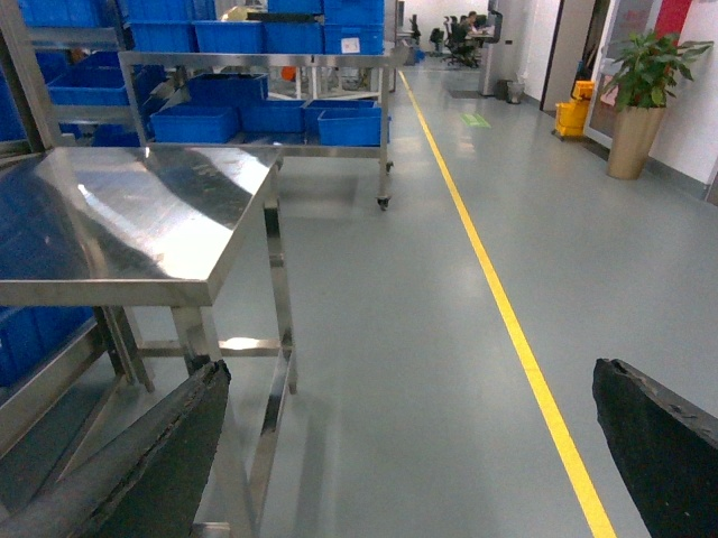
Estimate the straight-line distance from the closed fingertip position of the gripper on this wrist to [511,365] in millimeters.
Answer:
1602

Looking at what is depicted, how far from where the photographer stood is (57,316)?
1.254 metres

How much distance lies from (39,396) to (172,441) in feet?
4.368

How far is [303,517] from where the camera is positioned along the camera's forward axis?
1.103 metres

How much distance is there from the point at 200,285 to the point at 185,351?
0.389 feet

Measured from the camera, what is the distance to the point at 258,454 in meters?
1.030

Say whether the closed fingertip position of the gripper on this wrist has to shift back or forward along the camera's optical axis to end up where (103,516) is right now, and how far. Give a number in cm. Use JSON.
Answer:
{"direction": "back", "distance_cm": 4.2}

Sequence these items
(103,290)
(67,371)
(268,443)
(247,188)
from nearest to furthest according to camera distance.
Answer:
(103,290) < (247,188) < (268,443) < (67,371)

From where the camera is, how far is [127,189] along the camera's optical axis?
2.736 feet

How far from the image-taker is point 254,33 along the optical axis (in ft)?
8.045

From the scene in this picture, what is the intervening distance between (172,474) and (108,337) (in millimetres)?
1464

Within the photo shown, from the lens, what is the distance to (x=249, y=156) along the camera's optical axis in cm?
102.3

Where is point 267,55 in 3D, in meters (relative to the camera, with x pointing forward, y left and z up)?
(2.479, 0.547, 1.235)

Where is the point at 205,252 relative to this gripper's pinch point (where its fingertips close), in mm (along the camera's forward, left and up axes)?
(509, 227, 58)

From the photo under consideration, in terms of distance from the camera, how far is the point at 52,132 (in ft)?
3.466

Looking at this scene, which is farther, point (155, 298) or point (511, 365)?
point (511, 365)

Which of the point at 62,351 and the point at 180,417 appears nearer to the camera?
the point at 180,417

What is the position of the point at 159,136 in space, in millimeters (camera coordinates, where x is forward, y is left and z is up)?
(2684, 1235, 854)

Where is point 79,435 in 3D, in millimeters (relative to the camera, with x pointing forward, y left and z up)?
(1213, 776, -424)

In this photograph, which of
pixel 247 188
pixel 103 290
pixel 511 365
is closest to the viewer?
pixel 103 290

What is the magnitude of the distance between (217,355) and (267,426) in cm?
52.0

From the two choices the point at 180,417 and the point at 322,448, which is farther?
the point at 322,448

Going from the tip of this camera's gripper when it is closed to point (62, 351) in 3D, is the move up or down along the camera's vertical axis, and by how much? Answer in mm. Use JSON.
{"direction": "down", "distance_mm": 172}

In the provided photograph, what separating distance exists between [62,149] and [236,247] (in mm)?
689

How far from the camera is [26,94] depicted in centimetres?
99.3

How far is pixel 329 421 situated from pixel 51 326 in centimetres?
82.0

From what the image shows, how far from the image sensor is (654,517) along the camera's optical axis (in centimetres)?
8.3
